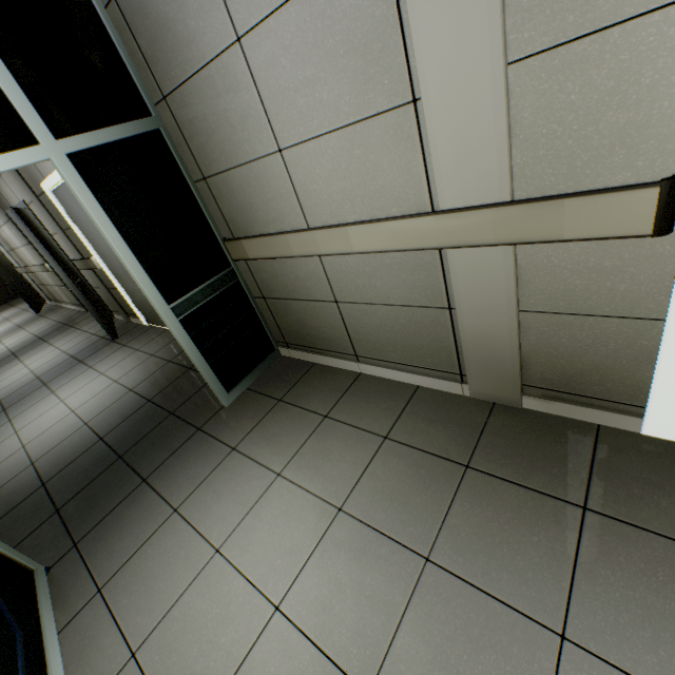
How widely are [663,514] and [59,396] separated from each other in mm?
5572

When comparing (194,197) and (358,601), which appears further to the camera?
(194,197)

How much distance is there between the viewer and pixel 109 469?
270 cm

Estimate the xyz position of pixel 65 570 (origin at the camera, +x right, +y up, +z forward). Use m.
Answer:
(-1.65, -1.41, 2.05)

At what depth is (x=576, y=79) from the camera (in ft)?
3.44

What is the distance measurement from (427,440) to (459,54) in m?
1.77

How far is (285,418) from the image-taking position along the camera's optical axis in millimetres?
2525

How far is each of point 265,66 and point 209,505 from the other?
2.42m

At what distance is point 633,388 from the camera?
1.53 m

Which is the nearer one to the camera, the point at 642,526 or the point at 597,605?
the point at 597,605

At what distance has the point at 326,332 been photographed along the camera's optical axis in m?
2.65

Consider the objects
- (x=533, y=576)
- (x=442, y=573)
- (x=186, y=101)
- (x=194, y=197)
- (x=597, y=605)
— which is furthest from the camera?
(x=194, y=197)

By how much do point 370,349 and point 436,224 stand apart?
3.67 ft

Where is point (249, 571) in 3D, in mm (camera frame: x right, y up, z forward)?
(-440, -1167, 1687)

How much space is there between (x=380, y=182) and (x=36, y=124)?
6.10ft

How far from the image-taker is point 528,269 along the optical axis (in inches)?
58.2

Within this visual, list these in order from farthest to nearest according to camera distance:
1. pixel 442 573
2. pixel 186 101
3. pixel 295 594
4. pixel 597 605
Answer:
pixel 186 101 → pixel 295 594 → pixel 442 573 → pixel 597 605

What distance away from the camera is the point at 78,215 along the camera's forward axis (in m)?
4.21

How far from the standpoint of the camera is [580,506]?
4.76ft

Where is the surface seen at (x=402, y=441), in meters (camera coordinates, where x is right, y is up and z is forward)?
(0.39, -0.62, 2.02)

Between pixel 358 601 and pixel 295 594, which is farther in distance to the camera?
pixel 295 594

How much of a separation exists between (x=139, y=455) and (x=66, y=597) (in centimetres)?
98

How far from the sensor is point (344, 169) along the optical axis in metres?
1.69
